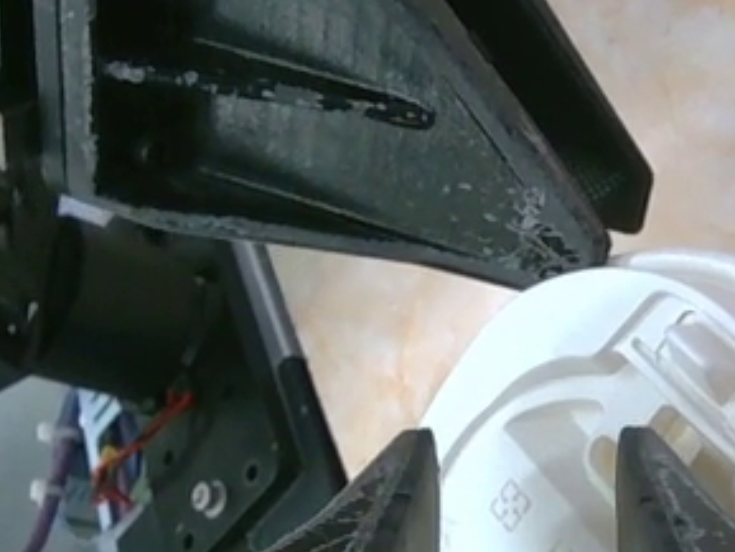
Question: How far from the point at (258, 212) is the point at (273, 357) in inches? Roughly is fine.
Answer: Around 10 inches, point to point.

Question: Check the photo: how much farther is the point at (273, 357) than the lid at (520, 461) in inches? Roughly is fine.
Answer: About 10 inches.

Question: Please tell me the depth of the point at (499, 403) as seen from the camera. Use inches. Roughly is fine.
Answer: That's 6 inches.

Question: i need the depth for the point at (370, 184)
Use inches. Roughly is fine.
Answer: Around 7 inches.

